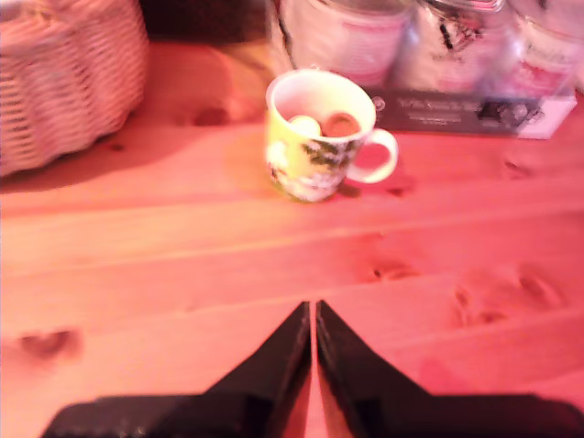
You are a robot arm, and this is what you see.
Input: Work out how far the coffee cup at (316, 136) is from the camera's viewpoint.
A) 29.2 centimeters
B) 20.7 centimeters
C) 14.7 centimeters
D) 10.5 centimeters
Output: A)
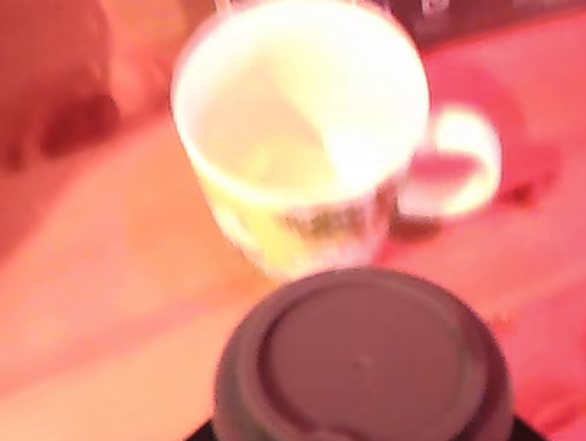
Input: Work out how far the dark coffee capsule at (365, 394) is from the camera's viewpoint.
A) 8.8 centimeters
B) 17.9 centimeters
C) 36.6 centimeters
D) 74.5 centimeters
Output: A)
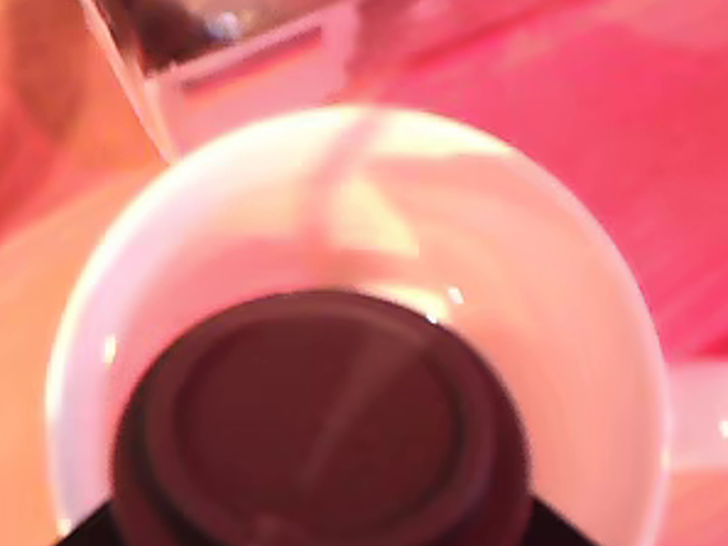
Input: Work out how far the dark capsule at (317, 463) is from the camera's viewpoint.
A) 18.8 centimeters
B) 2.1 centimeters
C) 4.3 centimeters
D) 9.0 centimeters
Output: D)
